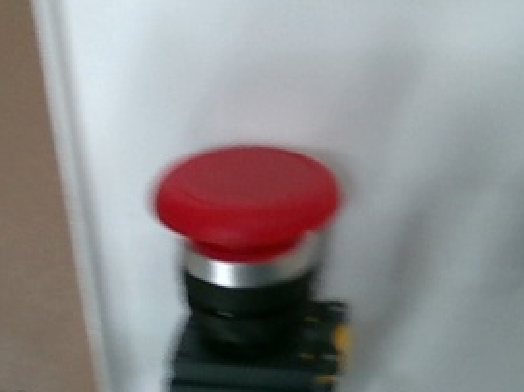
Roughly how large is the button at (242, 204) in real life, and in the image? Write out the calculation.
Real size ≈ 4.2 cm
Opposite edges: (151, 204), (341, 204)
Size in pixels = 341 − 151 = 190 px
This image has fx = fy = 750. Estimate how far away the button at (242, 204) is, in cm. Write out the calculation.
Distance from the camera = focal length × real size ÷ size in pixels = 750 × 4.2 ÷ 190 = 16.6 cm
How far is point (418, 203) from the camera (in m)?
0.198
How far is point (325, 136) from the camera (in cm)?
19.5
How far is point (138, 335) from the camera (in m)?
0.232
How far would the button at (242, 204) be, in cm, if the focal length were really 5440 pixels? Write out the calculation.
Distance from the camera = focal length × real size ÷ size in pixels = 5440 × 4.2 ÷ 190 = 120.3 cm
